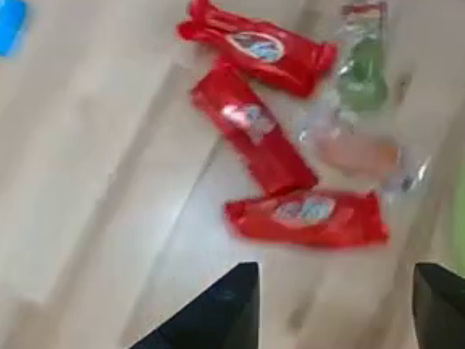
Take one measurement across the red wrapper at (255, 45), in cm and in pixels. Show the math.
Physical span ≈ 7.8 cm
Endpoints: (191, 19), (323, 73)
Apparent span = √((323 − 191)² + (73 − 19)²) = 143 px
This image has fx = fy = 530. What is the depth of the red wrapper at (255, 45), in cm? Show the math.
Depth = focal length × physical span ÷ apparent span = 530 × 7.8 ÷ 143 = 28.9 cm
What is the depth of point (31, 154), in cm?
29.4
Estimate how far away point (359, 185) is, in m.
0.299
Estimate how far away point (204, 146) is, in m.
0.299
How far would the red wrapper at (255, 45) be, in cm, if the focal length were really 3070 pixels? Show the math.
Depth = focal length × physical span ÷ apparent span = 3070 × 7.8 ÷ 143 = 167.5 cm
